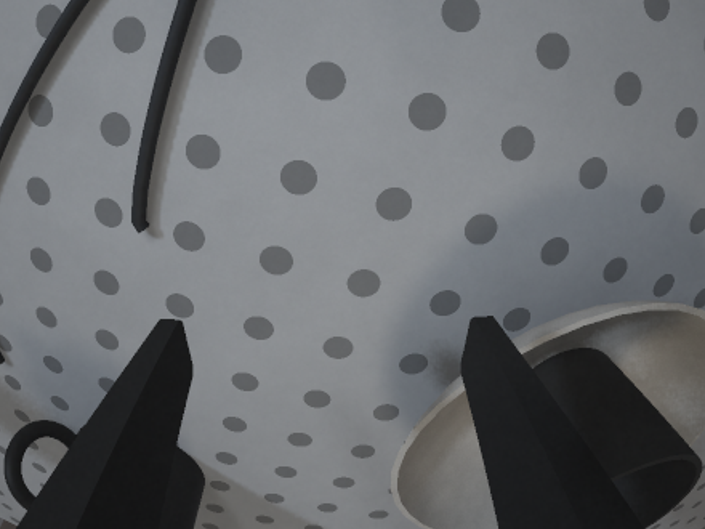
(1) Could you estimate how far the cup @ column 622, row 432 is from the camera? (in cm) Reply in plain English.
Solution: Somewhere near 14.2 cm.
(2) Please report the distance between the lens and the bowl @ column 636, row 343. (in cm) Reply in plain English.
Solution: Somewhere near 19.8 cm.
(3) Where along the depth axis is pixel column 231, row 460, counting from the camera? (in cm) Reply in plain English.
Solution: I'd say 24.8 cm.
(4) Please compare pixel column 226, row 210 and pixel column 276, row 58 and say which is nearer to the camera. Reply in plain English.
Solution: Pixel column 276, row 58, it seems.
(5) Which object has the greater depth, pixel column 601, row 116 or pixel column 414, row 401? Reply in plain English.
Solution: Pixel column 414, row 401 is further.
